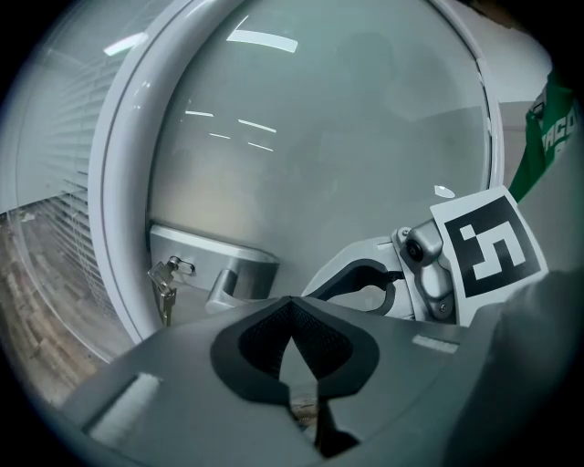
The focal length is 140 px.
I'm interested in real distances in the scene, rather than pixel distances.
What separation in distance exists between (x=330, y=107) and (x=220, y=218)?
17.6 cm

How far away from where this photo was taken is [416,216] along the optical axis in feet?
0.647

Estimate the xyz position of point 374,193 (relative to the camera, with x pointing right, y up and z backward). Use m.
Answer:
(0.107, 0.050, -0.164)

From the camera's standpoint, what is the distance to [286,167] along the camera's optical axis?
0.137 m

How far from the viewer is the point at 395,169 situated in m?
0.158

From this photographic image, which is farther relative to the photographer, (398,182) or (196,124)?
(398,182)

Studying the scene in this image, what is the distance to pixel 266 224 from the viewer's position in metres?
0.154

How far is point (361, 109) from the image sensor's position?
125mm

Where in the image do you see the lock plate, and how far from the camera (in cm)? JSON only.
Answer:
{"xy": [214, 264], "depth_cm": 15.0}

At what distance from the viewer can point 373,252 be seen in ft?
0.392

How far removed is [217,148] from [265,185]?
0.209 feet

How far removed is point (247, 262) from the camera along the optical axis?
15.8 cm

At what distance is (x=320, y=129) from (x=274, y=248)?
14.6 centimetres

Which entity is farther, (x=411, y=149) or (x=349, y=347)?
(x=411, y=149)

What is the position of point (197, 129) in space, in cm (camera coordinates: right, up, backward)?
(-9.9, 10.6, -10.7)

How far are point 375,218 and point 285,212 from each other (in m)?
0.127

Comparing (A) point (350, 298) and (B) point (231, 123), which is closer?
(B) point (231, 123)

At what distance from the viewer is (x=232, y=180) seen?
0.132 meters

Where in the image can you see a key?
[164, 290]
